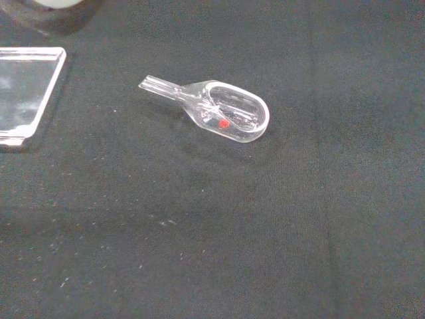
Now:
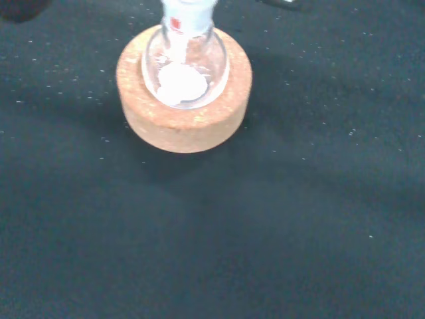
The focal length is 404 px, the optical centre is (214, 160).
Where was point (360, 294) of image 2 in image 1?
out of view
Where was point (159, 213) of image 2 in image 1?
out of view
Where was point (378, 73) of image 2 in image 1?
[103, 202]
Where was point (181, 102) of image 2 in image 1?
out of view
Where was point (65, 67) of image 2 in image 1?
out of view
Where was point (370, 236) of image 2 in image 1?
out of view
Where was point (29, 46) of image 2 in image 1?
out of view
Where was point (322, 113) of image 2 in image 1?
[33, 267]
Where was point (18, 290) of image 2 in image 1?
out of view
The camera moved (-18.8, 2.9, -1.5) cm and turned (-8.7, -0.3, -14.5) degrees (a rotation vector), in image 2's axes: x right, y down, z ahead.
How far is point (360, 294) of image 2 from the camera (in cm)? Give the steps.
In image 1: out of view, so can't triangulate
Depth by eye ≈ 21.9 cm
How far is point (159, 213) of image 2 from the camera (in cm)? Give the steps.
In image 1: out of view, so can't triangulate
Depth by eye ≈ 22.9 cm
